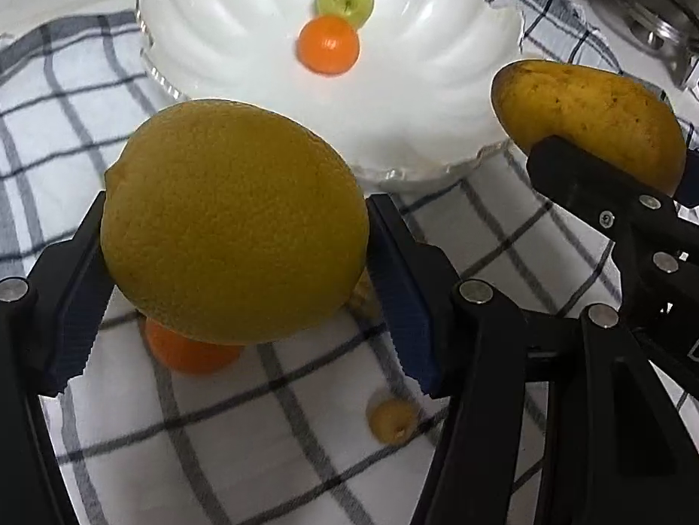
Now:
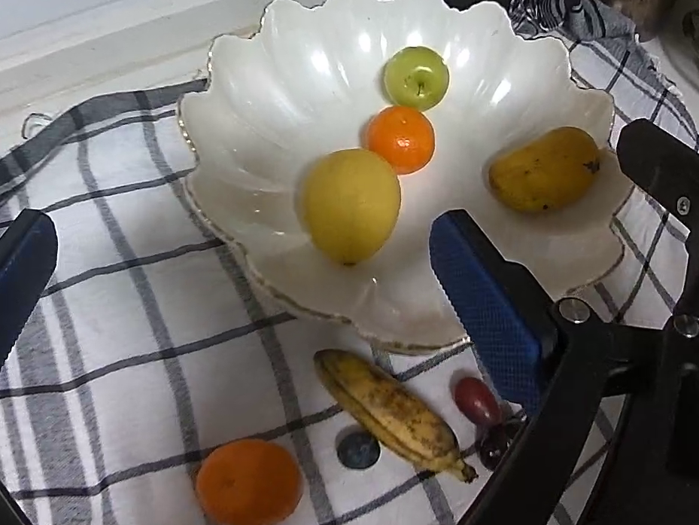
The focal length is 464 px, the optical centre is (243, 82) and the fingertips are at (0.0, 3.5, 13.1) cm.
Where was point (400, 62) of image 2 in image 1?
out of view
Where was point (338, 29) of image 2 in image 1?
out of view
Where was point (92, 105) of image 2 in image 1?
[58, 23]
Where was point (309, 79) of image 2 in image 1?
out of view
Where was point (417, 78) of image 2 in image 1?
out of view
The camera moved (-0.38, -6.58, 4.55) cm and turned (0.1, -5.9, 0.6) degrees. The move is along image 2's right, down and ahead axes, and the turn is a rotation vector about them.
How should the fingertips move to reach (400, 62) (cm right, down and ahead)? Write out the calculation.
Same point in image 1: out of view, so can't triangulate
Estimated depth ≈ 31.6 cm
Right of the camera ≈ 11.2 cm
Down from the camera ≈ -1.4 cm
Offset = (right, down, depth) - fingertips = (11.2, -1.4, 31.6) - (0.0, 3.5, 13.1) = (11.2, -4.9, 18.5) cm
Between the fingers? no
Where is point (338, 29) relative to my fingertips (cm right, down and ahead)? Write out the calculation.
Same point in image 1: out of view, so can't triangulate
Estimated depth ≈ 35.3 cm
Right of the camera ≈ 7.4 cm
Down from the camera ≈ -4.1 cm
Offset = (right, down, depth) - fingertips = (7.4, -4.1, 35.3) - (0.0, 3.5, 13.1) = (7.4, -7.6, 22.2) cm
Between the fingers? no
